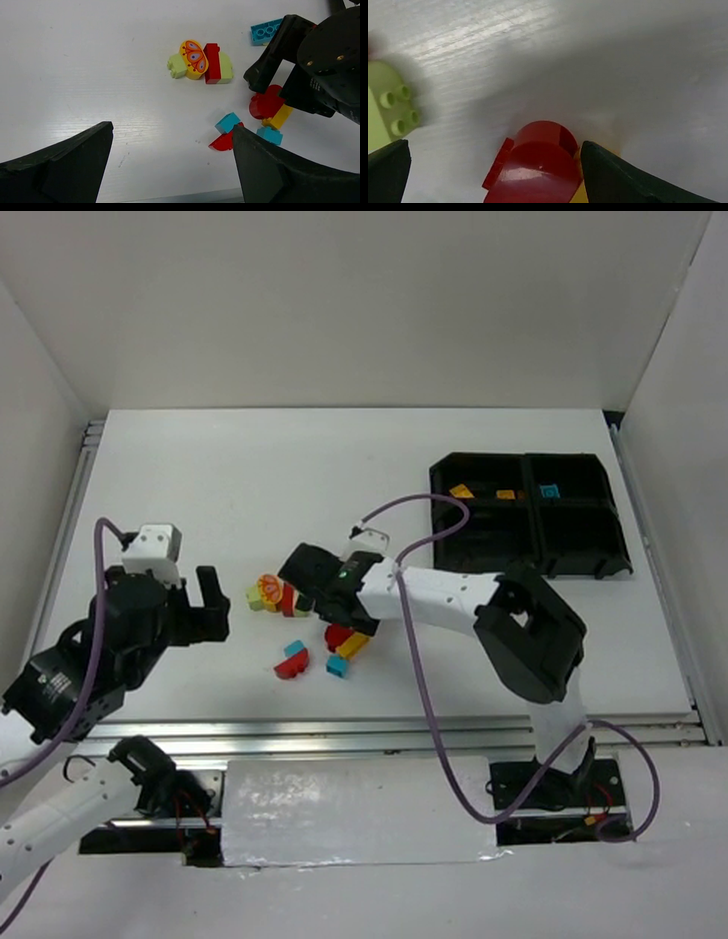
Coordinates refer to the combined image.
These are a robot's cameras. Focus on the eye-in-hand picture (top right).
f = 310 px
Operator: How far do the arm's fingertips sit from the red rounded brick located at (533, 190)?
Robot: 28 mm
